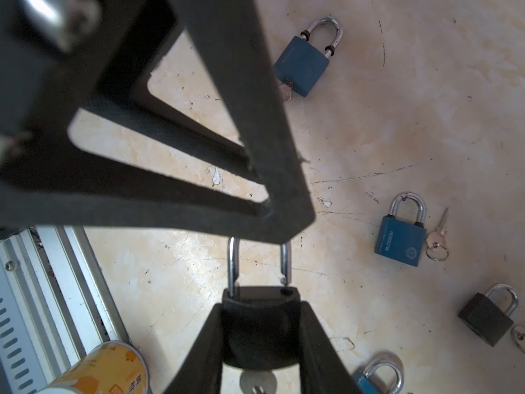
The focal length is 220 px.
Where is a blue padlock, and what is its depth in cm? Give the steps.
Position in the image: (400, 237)
Edge pixels: (395, 259), (413, 192)
Size in pixels = √((413 - 395)² + (259 - 192)²) = 69 px
Actual size ≈ 6.5 cm
Distance = focal length · actual size / size in pixels = 220 · 6.5 / 69 = 20.7 cm
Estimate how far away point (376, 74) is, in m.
0.230
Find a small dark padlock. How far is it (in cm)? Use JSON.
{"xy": [490, 322], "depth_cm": 19.5}
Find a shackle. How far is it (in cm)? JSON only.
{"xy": [326, 19], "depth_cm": 23.5}
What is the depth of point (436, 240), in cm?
21.2
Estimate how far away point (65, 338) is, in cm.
23.6
